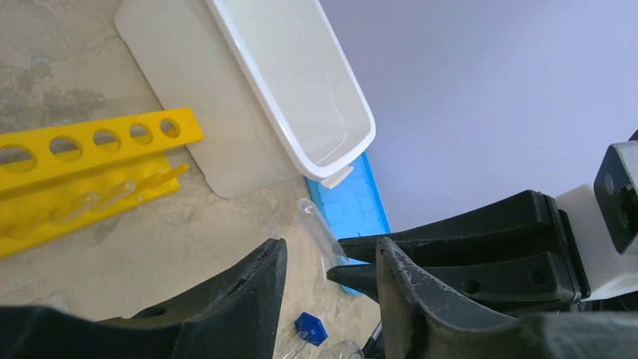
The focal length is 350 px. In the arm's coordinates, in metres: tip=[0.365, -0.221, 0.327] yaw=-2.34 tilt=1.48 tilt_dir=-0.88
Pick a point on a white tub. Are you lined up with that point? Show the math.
White tub: pixel (236, 51)
Going straight down, the gripper lands at: (56, 331)
Gap right in the image ≈ 0.000 m
Gap up in the image ≈ 0.243 m
Image right, in the arm's axes = (cos(yaw), sin(yaw)) = (cos(-2.34), sin(-2.34)) = (-0.696, -0.718)
Image up, in the arm's axes = (-sin(yaw), cos(yaw)) = (0.718, -0.696)
Move = gap right × image right + gap up × image up = 0.000 × (-0.696, -0.718) + 0.243 × (0.718, -0.696) = (0.174, -0.169) m
Goal = tip + move = (0.365, -0.221) + (0.174, -0.169) = (0.539, -0.390) m
Distance to move = √(0.174² + (-0.169)²) = 0.243 m
Lined up (within 0.02 m)? 0.243 ≥ 0.02, so no
